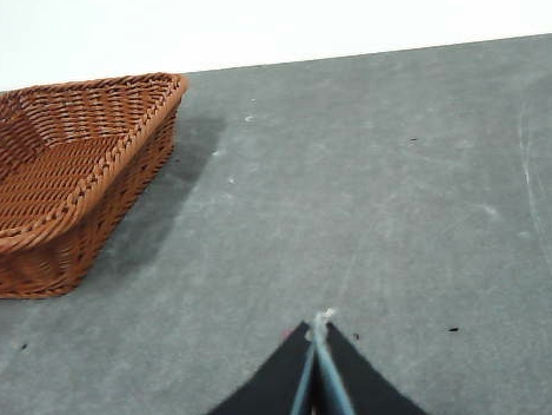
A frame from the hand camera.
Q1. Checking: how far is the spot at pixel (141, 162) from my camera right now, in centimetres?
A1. about 43.7 cm

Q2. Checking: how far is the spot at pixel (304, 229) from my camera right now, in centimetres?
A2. about 38.3 cm

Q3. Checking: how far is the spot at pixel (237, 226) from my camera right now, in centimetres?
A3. about 39.8 cm

